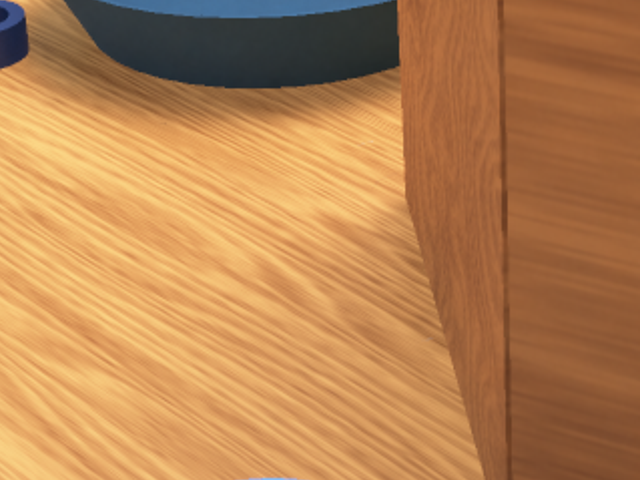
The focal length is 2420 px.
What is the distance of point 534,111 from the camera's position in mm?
690

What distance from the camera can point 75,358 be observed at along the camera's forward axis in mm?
916

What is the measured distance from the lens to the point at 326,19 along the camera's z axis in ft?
3.591

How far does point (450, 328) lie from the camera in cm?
89.3

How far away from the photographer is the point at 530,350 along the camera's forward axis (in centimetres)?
72.7

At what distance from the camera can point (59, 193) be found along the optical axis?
104.3cm

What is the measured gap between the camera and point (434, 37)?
2.826ft
